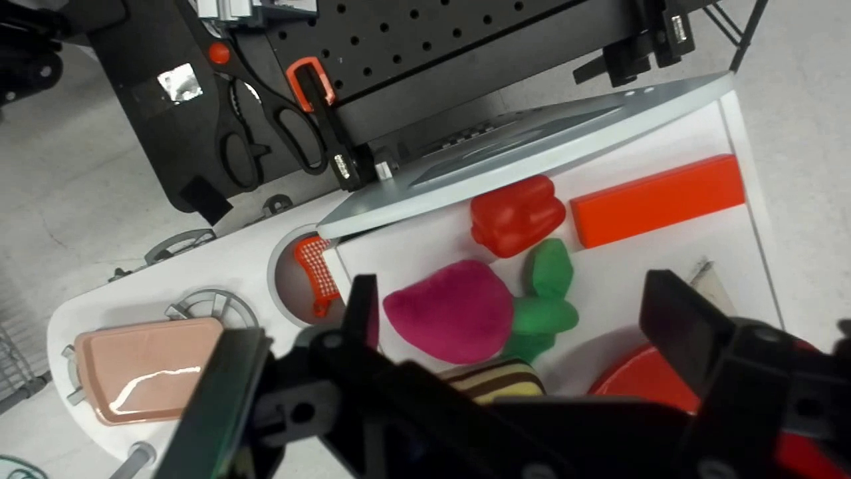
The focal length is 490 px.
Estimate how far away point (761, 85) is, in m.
1.041
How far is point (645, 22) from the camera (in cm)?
36.8
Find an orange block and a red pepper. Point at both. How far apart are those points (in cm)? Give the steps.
Orange block: at (699, 188), depth ≈ 27.2 cm
Red pepper: at (518, 211), depth ≈ 25.1 cm
Difference across the image ≈ 10.5 cm
Depth difference = 27.2 − 25.1 = 2.1 cm
Straight-line distance = √(difference across the image² + depth difference²) = √(10.5² + 2.1²) = 10.7 cm
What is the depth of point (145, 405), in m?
0.731
